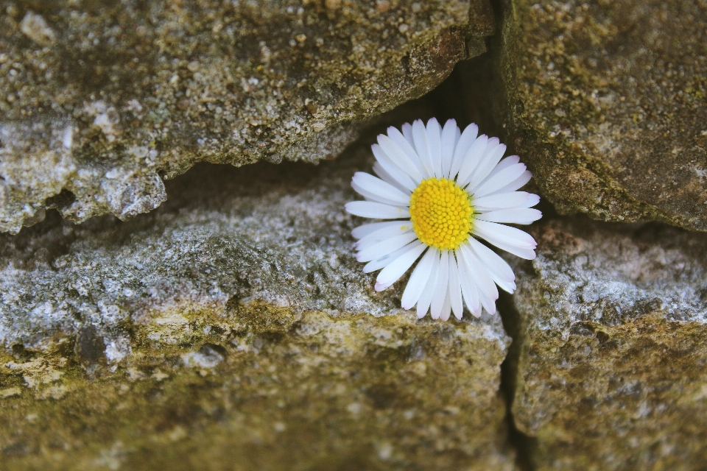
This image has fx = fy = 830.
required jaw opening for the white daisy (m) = 0.021
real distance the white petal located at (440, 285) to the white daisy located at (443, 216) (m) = 0.008
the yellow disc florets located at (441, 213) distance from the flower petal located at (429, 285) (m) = 0.008
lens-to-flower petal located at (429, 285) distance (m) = 0.095
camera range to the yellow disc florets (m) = 0.094
